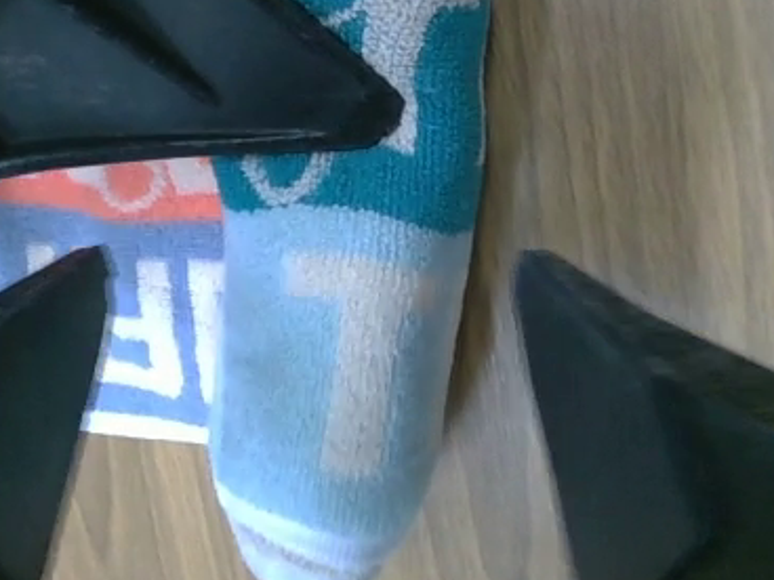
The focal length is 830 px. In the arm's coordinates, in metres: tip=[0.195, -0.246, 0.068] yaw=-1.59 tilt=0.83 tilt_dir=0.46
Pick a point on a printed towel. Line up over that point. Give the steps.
Printed towel: pixel (339, 288)
Where the gripper would land: (349, 243)
Error right in the image: about -0.002 m
Error up in the image: about -0.010 m
Image right, in the arm's axes = (cos(yaw), sin(yaw)) = (cos(-1.59), sin(-1.59)) = (-0.019, -1.000)
Image up, in the arm's axes = (-sin(yaw), cos(yaw)) = (1.000, -0.019)
Move = error right * image right + error up * image up = -0.002 * (-0.019, -1.000) + (-0.010) * (1.000, -0.019) = (-0.010, 0.002) m
New position = tip + move = (0.195, -0.246) + (-0.010, 0.002) = (0.185, -0.244) m
Distance to move = sqrt((-0.010)^2 + 0.002^2) = 0.010 m
Already lined up (within 0.02 m)? 0.010 < 0.02, so yes
